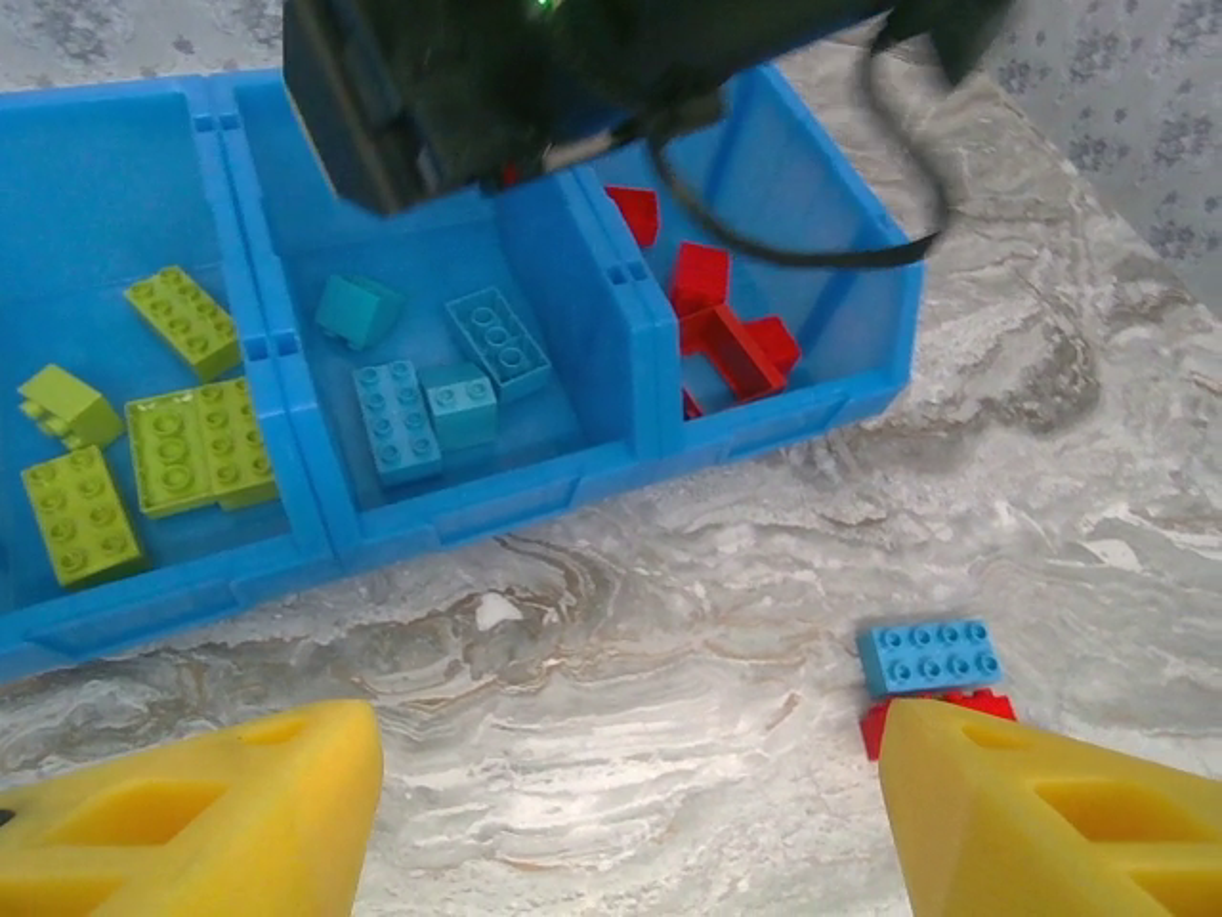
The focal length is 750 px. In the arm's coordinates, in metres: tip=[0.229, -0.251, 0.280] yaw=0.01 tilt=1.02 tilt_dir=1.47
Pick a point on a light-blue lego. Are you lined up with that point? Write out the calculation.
Light-blue lego: pixel (936, 654)
Spot straight below the gripper: (519, 871)
Offset right in the image ~ 0.197 m
Offset up in the image ~ 0.096 m
Image right, in the arm's axes = (cos(yaw), sin(yaw)) = (cos(0.01), sin(0.01)) = (1.000, 0.010)
Image up, in the arm's axes = (-sin(yaw), cos(yaw)) = (-0.010, 1.000)
Move = offset right * image right + offset up * image up = 0.197 * (1.000, 0.010) + 0.096 * (-0.010, 1.000) = (0.196, 0.098) m
Target = tip + move = (0.229, -0.251) + (0.196, 0.098) = (0.425, -0.153) m
Length of the move = sqrt(0.196**2 + 0.098**2) = 0.219 m
Lined up (within 0.02 m)? 0.219 >= 0.02, so no
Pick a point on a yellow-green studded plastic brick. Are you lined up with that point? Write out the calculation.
Yellow-green studded plastic brick: pixel (69, 411)
Spot straight below the gripper: (519, 871)
Offset right in the image ~ -0.224 m
Offset up in the image ~ 0.182 m
Image right, in the arm's axes = (cos(yaw), sin(yaw)) = (cos(0.01), sin(0.01)) = (1.000, 0.010)
Image up, in the arm's axes = (-sin(yaw), cos(yaw)) = (-0.010, 1.000)
Move = offset right * image right + offset up * image up = -0.224 * (1.000, 0.010) + 0.182 * (-0.010, 1.000) = (-0.226, 0.180) m
Target = tip + move = (0.229, -0.251) + (-0.226, 0.180) = (0.003, -0.071) m
Length of the move = sqrt((-0.226)**2 + 0.180**2) = 0.289 m
Lined up (within 0.02 m)? 0.289 >= 0.02, so no
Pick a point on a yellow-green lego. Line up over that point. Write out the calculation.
Yellow-green lego: pixel (188, 319)
Spot straight below the gripper: (519, 871)
Offset right in the image ~ -0.195 m
Offset up in the image ~ 0.251 m
Image right, in the arm's axes = (cos(yaw), sin(yaw)) = (cos(0.01), sin(0.01)) = (1.000, 0.010)
Image up, in the arm's axes = (-sin(yaw), cos(yaw)) = (-0.010, 1.000)
Move = offset right * image right + offset up * image up = -0.195 * (1.000, 0.010) + 0.251 * (-0.010, 1.000) = (-0.198, 0.249) m
Target = tip + move = (0.229, -0.251) + (-0.198, 0.249) = (0.031, -0.002) m
Length of the move = sqrt((-0.198)**2 + 0.249**2) = 0.318 m
Lined up to begin with (within 0.02 m)? 0.318 >= 0.02, so no
